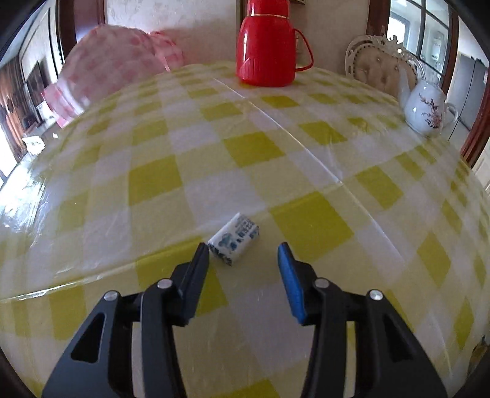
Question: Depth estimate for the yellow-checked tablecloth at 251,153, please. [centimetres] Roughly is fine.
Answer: 20 centimetres from the camera.

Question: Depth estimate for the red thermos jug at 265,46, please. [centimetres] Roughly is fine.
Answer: 29 centimetres from the camera.

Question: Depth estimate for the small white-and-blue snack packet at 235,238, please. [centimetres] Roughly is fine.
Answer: 13 centimetres from the camera.

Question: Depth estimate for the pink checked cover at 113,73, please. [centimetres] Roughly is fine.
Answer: 57 centimetres from the camera.

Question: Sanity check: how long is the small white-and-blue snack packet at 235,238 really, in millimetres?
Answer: Looks like 36 millimetres.

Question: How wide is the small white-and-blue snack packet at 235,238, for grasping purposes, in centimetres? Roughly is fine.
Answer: Something like 2 centimetres.

